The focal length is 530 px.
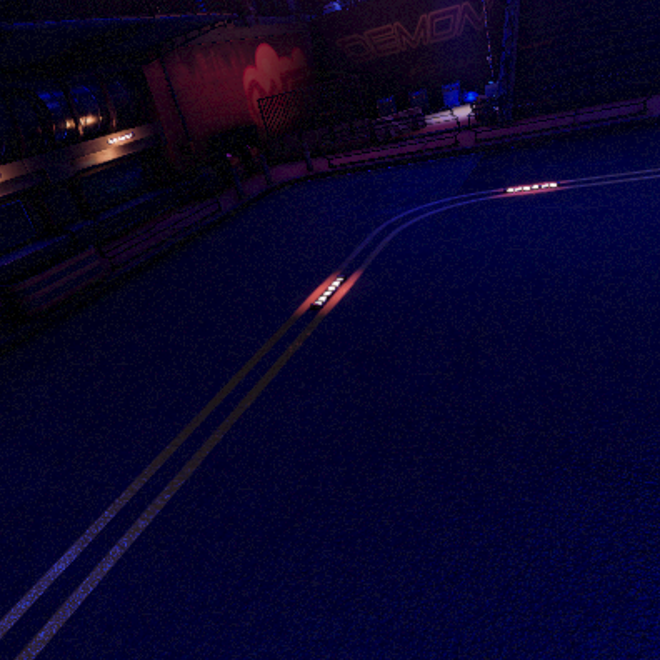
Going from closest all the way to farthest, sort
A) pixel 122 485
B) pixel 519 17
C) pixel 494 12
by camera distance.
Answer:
pixel 122 485, pixel 519 17, pixel 494 12

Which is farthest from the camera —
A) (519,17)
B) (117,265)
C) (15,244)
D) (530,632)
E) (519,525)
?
(519,17)

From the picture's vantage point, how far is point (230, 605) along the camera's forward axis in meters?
4.32

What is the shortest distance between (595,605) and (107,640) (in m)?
3.54

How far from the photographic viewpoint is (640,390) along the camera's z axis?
5144 mm

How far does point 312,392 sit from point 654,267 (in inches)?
195

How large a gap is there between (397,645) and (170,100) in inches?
795

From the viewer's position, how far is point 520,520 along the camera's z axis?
4263mm

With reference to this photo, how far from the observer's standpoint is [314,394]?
660 centimetres

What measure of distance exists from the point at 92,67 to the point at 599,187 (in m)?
15.5

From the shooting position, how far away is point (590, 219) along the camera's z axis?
9.21 m

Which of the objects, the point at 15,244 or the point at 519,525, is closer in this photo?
the point at 519,525

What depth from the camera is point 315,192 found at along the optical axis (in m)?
17.0

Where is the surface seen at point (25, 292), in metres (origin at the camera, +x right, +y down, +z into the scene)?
(-6.43, -0.84, 11.45)

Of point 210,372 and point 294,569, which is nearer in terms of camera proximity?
point 294,569

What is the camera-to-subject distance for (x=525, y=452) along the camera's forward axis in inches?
191

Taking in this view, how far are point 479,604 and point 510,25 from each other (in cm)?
2263

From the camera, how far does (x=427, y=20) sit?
26025 millimetres

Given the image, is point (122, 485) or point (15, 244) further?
point (15, 244)

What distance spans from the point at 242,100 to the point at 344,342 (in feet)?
63.8

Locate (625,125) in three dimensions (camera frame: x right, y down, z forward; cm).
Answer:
(834, -577, 1433)

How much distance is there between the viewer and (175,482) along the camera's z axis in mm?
5810

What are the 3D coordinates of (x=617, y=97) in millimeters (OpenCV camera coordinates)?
(9687, -7843, 17046)
